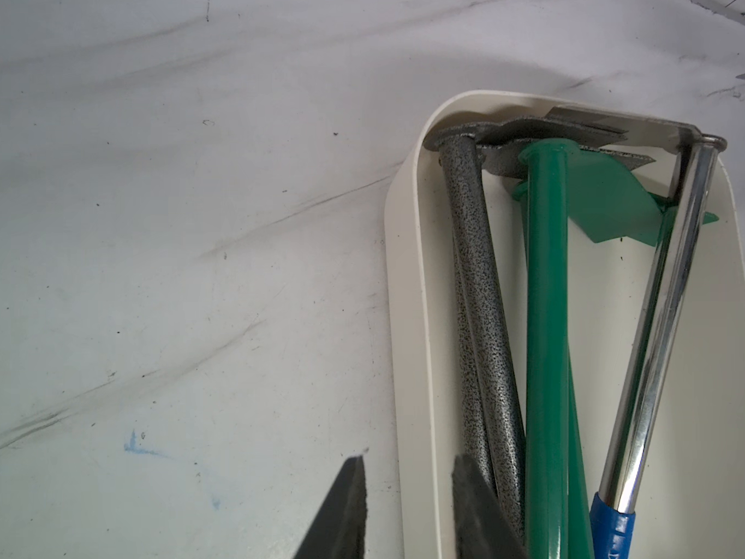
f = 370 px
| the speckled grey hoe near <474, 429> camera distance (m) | 0.227 |
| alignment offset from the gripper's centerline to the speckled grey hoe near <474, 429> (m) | 0.050 right, 0.100 down |
